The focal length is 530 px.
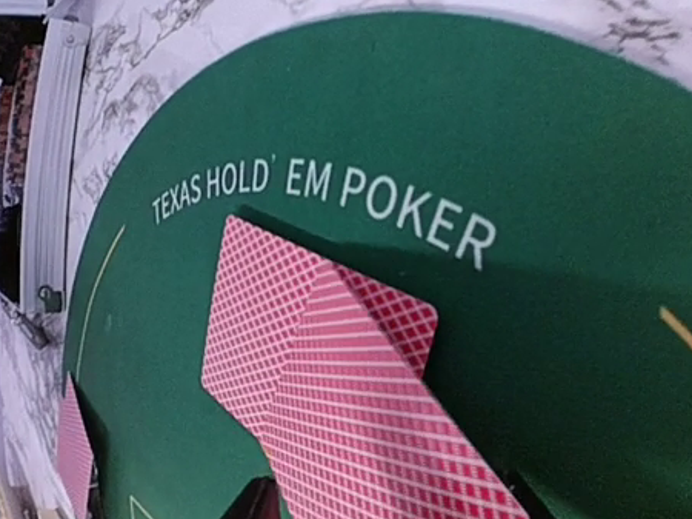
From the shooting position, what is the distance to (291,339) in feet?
0.455

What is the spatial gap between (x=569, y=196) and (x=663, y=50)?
35 millimetres

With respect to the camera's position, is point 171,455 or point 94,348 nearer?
point 171,455

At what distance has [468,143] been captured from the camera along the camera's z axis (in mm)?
113

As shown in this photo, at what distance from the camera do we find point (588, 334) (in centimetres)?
9.4

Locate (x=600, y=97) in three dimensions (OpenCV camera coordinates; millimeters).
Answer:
(49, -31, 91)

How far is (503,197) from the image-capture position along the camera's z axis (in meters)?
0.107

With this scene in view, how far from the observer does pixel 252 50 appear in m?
0.174

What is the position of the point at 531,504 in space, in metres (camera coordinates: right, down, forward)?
(0.031, 0.042, 0.079)

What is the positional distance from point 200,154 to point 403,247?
0.105m

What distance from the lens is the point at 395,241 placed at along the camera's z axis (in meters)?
0.127

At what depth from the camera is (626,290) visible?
0.290 ft

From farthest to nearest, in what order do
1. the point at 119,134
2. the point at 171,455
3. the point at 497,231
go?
the point at 119,134 > the point at 171,455 > the point at 497,231

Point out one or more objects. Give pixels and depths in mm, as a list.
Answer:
- red-backed card (392, 468): 97 mm

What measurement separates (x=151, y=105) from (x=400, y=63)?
15.8 cm

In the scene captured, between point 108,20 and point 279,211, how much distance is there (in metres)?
0.247

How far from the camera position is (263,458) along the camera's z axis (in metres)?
0.165

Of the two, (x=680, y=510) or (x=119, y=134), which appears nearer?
(x=680, y=510)
